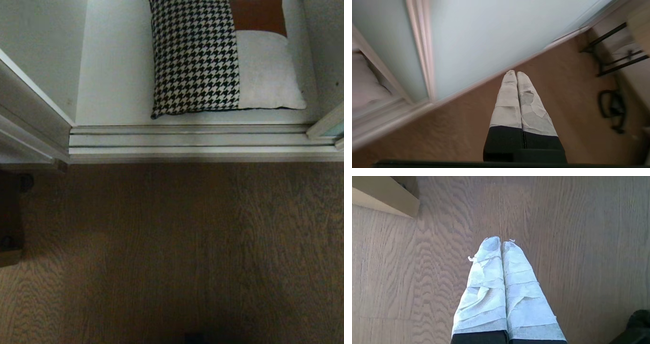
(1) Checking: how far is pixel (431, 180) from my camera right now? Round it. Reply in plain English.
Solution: The distance between the lens and pixel (431, 180) is 0.58 m.
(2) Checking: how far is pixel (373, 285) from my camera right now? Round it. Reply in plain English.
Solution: The distance between the lens and pixel (373, 285) is 0.57 m.
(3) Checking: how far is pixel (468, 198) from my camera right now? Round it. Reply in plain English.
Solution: The distance between the lens and pixel (468, 198) is 0.59 m.
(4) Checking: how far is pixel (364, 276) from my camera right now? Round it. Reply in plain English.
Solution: The distance between the lens and pixel (364, 276) is 0.57 m.
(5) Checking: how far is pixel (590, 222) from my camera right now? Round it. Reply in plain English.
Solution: The distance between the lens and pixel (590, 222) is 0.61 m.
